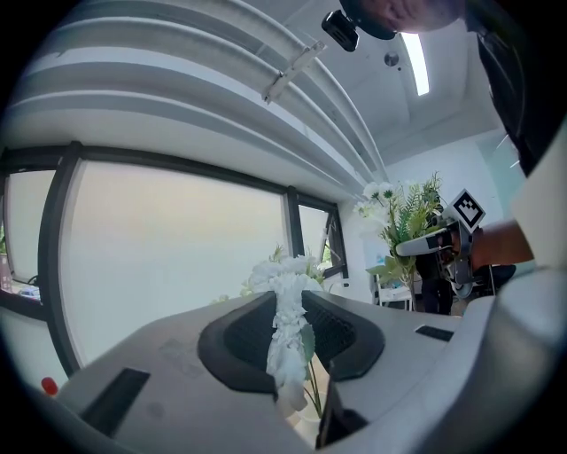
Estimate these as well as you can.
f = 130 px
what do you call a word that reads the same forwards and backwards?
a word that reads the same both ways is called a palindrome.

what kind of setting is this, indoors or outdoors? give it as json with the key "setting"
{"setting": "indoors"}

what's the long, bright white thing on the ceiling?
it's a ceiling light.

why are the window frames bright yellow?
they're not yellow, they're dark grey or black

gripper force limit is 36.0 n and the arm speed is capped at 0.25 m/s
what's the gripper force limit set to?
36.0 n

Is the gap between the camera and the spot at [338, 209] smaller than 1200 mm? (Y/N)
N.

